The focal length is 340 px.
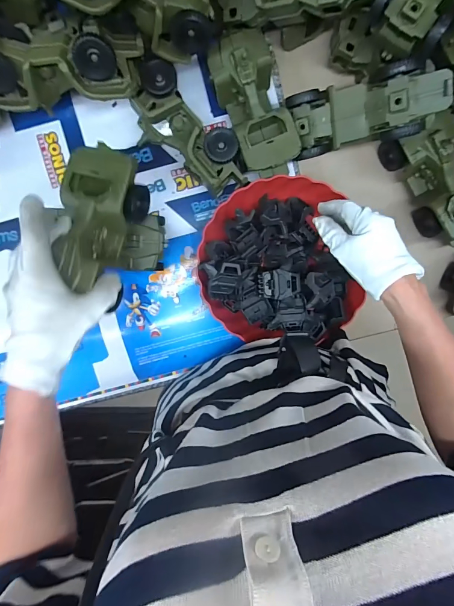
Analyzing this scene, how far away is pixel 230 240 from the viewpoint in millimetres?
493

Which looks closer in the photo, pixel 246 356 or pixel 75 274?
pixel 75 274

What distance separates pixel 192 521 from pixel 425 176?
1.698ft

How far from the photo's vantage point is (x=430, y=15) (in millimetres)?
349

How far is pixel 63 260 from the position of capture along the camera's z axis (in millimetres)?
345

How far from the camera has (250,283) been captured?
1.595ft

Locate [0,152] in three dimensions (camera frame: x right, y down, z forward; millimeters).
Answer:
(-337, -224, 505)

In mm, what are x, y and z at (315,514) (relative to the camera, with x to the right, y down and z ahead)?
(48, 115, 184)

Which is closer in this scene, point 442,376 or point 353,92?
point 442,376

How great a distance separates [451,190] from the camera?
1.506 feet

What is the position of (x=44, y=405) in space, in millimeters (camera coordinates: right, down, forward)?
(-173, 97, 321)

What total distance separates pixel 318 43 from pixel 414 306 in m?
0.399

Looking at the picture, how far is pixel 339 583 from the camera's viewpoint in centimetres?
15.6

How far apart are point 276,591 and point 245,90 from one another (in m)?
0.498

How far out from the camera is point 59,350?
0.320m

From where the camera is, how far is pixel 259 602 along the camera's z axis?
148mm

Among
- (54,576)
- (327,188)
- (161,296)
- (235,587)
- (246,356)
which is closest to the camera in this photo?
(235,587)

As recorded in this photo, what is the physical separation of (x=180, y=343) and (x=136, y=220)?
21.4 cm

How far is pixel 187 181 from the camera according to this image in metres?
0.517

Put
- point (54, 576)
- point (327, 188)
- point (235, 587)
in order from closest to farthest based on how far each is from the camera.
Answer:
point (235, 587)
point (54, 576)
point (327, 188)

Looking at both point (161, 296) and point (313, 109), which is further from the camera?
point (161, 296)

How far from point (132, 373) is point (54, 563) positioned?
0.277 m

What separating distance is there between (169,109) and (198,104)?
0.088m
